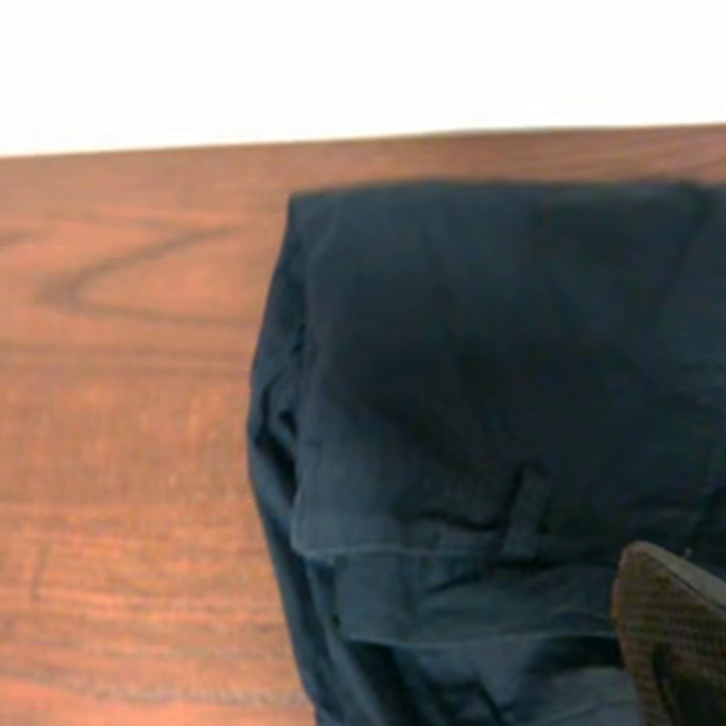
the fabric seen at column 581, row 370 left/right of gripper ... Right.
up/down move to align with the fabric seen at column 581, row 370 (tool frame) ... 0.044 m down.
